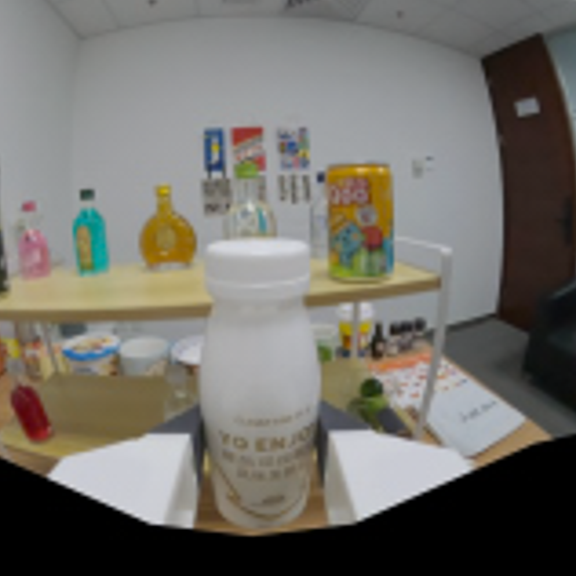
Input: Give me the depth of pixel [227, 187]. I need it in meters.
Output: 1.94
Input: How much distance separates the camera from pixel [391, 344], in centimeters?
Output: 79
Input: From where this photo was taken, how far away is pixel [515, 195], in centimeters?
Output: 228
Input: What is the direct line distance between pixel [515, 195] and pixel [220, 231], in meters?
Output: 2.63
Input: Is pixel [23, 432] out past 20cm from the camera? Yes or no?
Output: Yes
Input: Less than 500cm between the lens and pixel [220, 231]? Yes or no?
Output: Yes
